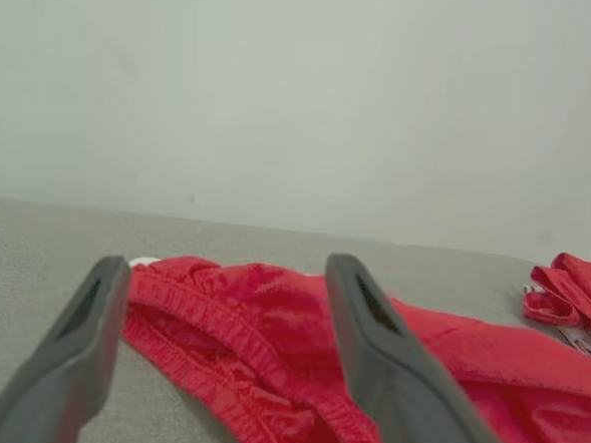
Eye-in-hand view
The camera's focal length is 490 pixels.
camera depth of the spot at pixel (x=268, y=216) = 0.76 m
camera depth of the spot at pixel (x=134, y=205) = 0.66 m
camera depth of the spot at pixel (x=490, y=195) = 0.94 m
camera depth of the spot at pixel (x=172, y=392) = 0.23 m
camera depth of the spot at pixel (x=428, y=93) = 0.79 m
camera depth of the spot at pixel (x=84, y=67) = 0.56 m
